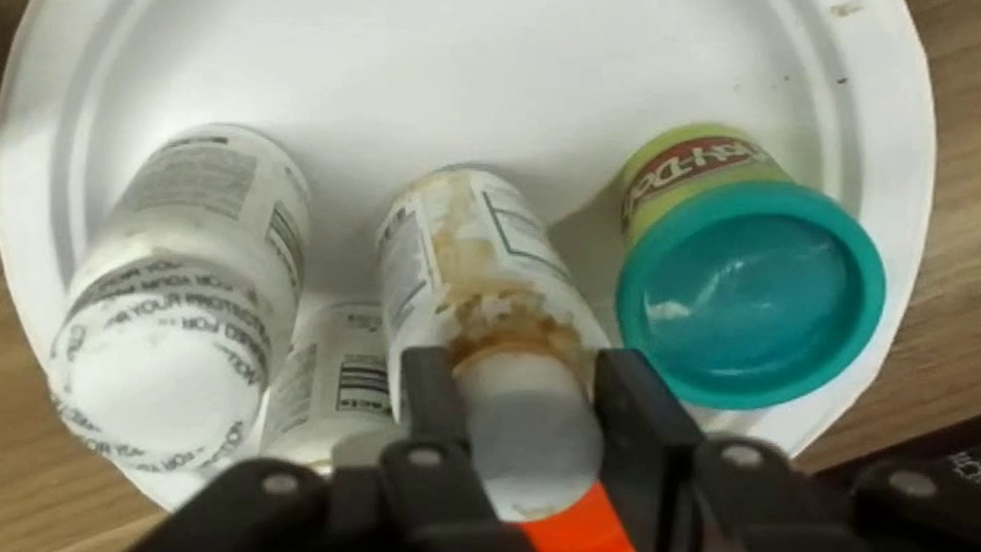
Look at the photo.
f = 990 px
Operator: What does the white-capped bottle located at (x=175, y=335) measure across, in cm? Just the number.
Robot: 4.3
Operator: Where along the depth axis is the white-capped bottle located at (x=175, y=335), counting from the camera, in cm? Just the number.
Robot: 17.7
